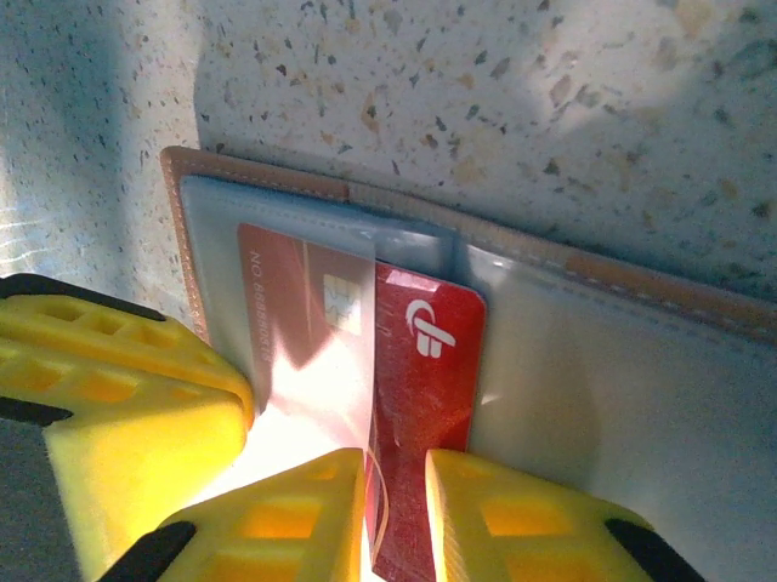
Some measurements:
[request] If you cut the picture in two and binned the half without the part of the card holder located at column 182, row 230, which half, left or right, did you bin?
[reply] right
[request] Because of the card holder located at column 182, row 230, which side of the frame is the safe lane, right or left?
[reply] right
